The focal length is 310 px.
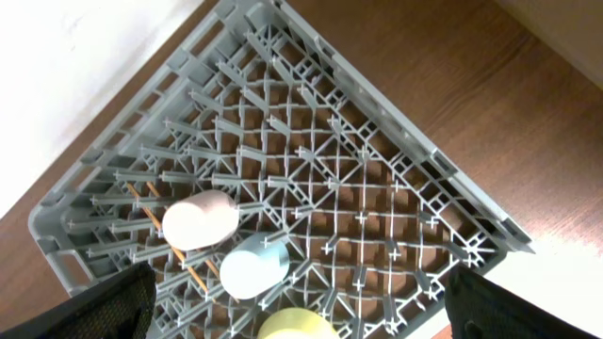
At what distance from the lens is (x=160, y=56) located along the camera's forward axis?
535 mm

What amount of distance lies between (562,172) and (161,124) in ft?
1.855

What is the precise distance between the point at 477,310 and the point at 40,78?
1.958 feet

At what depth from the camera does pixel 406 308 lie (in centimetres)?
40.5

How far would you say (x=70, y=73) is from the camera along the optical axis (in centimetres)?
47.7

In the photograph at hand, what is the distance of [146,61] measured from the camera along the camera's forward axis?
0.547 metres

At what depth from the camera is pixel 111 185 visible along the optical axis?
520 millimetres

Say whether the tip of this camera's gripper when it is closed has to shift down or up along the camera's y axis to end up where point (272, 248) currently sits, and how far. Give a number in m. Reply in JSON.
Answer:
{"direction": "down", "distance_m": 0.070}

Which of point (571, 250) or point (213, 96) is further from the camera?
point (213, 96)

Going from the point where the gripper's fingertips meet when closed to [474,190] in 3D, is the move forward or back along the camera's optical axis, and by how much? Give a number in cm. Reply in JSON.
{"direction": "forward", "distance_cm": 22.1}

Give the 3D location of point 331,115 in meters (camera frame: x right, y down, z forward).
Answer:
(0.047, -0.077, 0.445)

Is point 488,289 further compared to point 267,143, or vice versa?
point 267,143

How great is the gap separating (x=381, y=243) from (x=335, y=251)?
63 millimetres

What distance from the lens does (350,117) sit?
43.9cm

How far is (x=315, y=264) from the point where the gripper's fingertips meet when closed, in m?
0.354

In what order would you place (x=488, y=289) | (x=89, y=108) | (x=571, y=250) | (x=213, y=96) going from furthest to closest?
(x=89, y=108), (x=213, y=96), (x=571, y=250), (x=488, y=289)

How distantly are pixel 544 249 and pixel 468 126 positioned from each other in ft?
0.580

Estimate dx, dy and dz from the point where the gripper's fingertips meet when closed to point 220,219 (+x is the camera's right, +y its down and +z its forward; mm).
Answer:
(-97, 30, 289)

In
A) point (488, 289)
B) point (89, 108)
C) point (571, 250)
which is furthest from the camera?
point (89, 108)

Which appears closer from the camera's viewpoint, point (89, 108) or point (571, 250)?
point (571, 250)

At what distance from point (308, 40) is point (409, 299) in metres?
0.372

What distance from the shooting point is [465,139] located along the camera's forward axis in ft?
1.331

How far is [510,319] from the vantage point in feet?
0.218

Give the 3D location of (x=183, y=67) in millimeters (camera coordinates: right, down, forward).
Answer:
(-163, -143, 431)

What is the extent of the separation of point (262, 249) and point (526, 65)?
16.37 inches

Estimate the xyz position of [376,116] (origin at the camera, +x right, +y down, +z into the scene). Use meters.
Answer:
(0.102, -0.068, 0.401)

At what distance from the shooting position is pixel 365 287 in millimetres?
420
